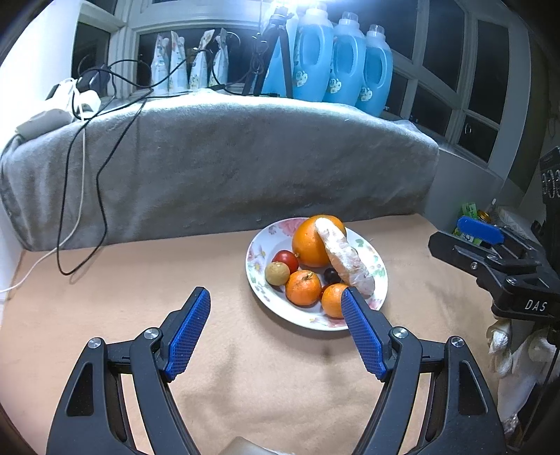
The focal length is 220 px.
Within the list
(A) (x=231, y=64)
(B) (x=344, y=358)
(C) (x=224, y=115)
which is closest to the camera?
(B) (x=344, y=358)

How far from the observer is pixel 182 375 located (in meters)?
0.157

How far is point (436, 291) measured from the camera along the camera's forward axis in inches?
10.39

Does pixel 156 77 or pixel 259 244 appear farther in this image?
pixel 156 77

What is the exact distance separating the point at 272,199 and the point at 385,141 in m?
0.206

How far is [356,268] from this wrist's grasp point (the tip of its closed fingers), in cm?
10.9

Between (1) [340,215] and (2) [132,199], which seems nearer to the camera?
(2) [132,199]

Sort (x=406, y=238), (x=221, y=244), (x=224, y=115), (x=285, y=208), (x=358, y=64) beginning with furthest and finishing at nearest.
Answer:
(x=358, y=64) > (x=406, y=238) > (x=285, y=208) > (x=221, y=244) > (x=224, y=115)

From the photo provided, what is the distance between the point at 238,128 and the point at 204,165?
0.199ft

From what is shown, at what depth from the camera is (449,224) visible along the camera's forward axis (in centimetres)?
56.4

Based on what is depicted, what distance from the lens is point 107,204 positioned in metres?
0.228

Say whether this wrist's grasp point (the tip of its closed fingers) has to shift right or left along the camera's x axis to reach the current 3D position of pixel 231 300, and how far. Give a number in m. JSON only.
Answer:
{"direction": "left", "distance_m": 0.051}

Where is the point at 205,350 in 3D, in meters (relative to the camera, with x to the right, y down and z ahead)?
(-0.070, 0.117, 0.184)

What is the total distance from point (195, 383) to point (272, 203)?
0.252m

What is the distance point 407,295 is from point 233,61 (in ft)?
2.530

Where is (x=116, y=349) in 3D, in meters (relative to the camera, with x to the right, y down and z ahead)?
(-0.068, 0.049, 0.062)

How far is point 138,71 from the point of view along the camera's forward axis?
0.554m

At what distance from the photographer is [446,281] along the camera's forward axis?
11.08 inches

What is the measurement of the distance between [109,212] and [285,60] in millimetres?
384

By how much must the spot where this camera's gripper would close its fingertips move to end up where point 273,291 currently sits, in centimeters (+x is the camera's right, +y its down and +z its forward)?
(-0.2, 3.1, 10.4)

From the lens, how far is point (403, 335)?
0.227 feet

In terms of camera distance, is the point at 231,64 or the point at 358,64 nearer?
the point at 358,64

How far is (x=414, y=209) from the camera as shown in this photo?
41.8 centimetres

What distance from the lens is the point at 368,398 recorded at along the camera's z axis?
15.2cm

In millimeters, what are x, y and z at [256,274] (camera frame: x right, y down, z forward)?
(-23, 47, 237)

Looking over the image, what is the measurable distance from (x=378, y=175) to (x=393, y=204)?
3.69 inches

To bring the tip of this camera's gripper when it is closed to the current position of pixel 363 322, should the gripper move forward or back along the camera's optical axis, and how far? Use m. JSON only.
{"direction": "back", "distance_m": 0.045}
